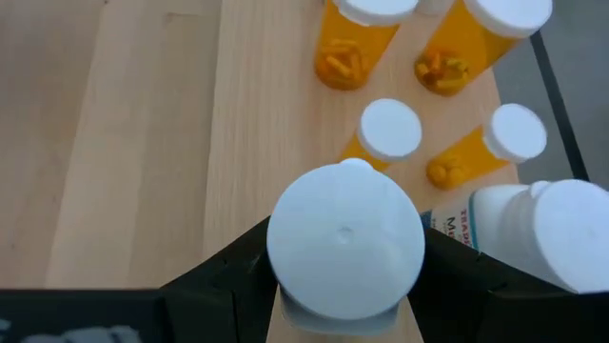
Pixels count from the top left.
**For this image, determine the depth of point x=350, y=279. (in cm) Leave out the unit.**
7.5

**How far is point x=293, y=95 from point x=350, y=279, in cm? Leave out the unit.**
14.2

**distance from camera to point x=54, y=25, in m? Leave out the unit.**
0.236

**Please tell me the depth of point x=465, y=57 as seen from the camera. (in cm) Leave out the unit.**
17.8

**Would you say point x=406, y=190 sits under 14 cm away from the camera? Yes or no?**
No.

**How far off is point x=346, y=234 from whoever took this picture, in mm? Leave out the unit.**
78

